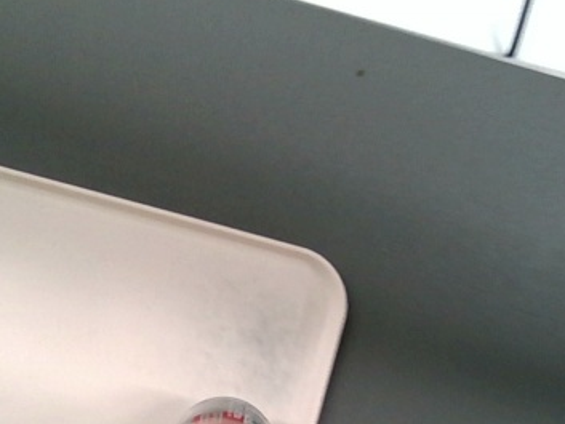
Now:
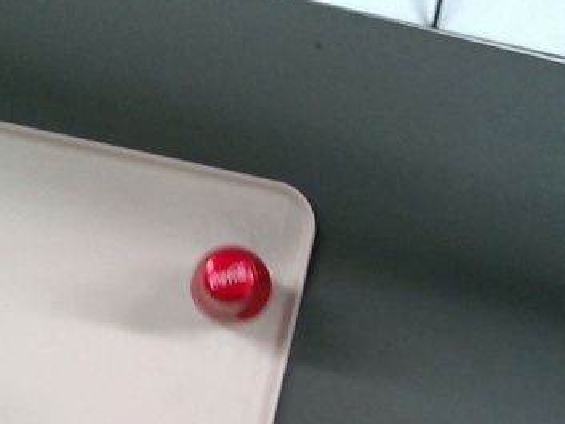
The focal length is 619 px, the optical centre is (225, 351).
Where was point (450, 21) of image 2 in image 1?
[532, 50]
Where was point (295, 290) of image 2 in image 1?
[315, 388]
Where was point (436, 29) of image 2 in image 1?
[512, 59]
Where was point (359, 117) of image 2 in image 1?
[409, 167]
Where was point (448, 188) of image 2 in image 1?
[522, 264]
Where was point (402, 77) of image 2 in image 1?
[467, 119]
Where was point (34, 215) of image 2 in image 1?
out of view
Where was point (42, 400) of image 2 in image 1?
out of view
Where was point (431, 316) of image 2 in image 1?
out of view
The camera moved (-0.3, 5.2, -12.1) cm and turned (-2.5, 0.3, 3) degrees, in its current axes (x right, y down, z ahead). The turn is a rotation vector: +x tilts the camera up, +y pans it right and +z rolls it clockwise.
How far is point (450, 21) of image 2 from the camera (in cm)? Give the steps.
Match in image 1: (532, 50)
Lens distortion: small
Without the rotation = (532, 50) rotated by (2.5, -0.3, -3) degrees = (518, 1)
Parallax in x = 518 - 450 = 68 px
Pixels from centre = 518 - 225 = 293 px
Depth = (focal length · move right - pixels from centre · move ahead) / parallax = (619 · (-0.3) - 293 · (-12.1)) / 68 = (-185.7 - (-3545.3)) / 68 = 3359.6 / 68 = 49.4 cm
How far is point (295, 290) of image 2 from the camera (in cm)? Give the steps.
Match in image 1: (315, 388)
Lens distortion: small
Without the rotation = (315, 388) rotated by (2.5, -0.3, -3) degrees = (313, 356)
Parallax in y = 356 - 290 = 66 px
Pixels from centre = 356 - 351 = 5 px
Depth = (focal length · move down - pixels from centre · move ahead) / parallax = (619 · 5.2 - 5 · (-12.1)) / 66 = (3218.8 - (-60.5)) / 66 = 3279.3 / 66 = 49.7 cm
